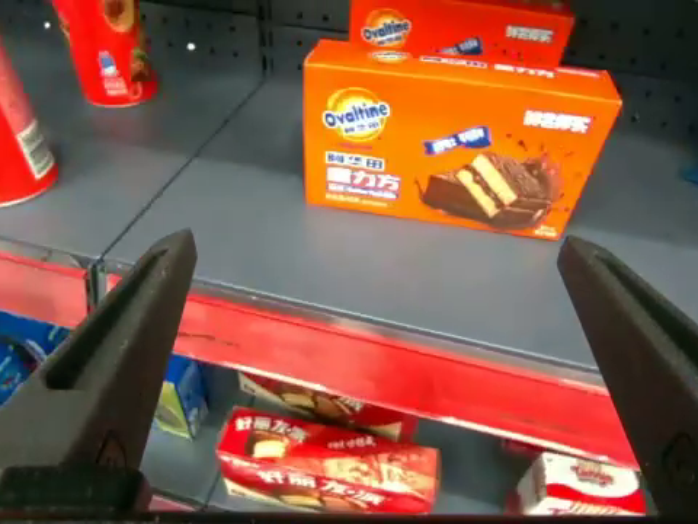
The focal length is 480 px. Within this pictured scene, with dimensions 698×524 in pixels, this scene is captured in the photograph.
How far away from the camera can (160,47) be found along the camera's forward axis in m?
0.497

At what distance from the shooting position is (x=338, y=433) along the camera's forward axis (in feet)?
1.763

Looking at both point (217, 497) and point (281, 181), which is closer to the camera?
point (281, 181)

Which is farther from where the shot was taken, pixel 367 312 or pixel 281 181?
pixel 281 181

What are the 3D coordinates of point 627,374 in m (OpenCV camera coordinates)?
(0.055, 0.023, 0.094)

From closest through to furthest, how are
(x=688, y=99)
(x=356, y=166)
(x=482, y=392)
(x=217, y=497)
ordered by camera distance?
(x=482, y=392) → (x=356, y=166) → (x=688, y=99) → (x=217, y=497)

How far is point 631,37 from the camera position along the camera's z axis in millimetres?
411

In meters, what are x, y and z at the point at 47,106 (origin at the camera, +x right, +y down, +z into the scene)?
(-0.270, -0.138, 0.416)

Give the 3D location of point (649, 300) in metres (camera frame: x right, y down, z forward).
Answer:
(0.061, 0.008, 0.097)

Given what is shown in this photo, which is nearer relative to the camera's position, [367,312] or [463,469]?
[367,312]

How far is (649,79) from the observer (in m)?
0.430

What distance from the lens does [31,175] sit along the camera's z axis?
1.047ft

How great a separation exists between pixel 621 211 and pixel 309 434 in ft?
1.261

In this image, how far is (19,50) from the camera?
49.0cm

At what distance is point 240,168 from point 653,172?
355mm

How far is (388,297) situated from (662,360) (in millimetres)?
202

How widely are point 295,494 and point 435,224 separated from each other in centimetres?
36.7

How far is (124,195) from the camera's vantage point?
0.336 m

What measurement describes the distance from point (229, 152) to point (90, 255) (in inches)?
5.63

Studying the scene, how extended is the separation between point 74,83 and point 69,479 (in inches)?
19.61

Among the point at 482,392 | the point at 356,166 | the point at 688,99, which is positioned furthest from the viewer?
the point at 688,99

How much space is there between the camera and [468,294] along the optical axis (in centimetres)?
29.2

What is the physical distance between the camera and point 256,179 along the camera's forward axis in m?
0.364
